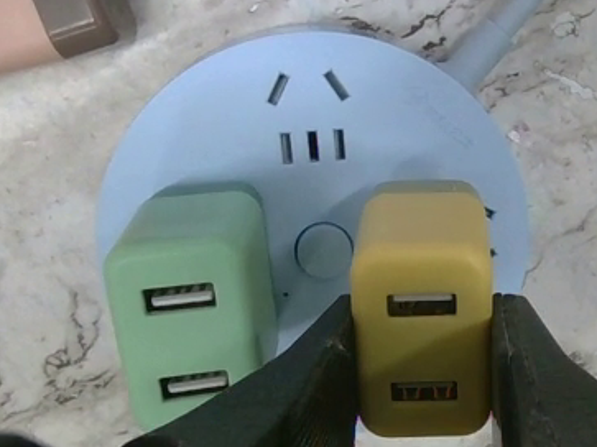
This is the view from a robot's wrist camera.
Q: Please report the distance between the lens and the surface at (288, 84). Answer in cm. No need to be exact. Format: JSON
A: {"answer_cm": 17}
Q: Tell me how far into the scene the surface at (591, 186) sits, measured from the camera. Answer in cm. No need to be exact. Format: JSON
A: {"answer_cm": 21}
Q: What depth would a depth sensor at the camera report for the surface at (513, 33) (cm)? No need to be exact. Format: JSON
A: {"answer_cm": 18}
Q: Tell me which of the surface at (129, 334) and the surface at (443, 97) sits nearer to the lens. Format: JSON
A: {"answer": "surface at (129, 334)"}
Q: Is the separation between the surface at (247, 51) and the camera under 7 cm? Format: JSON
A: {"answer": false}
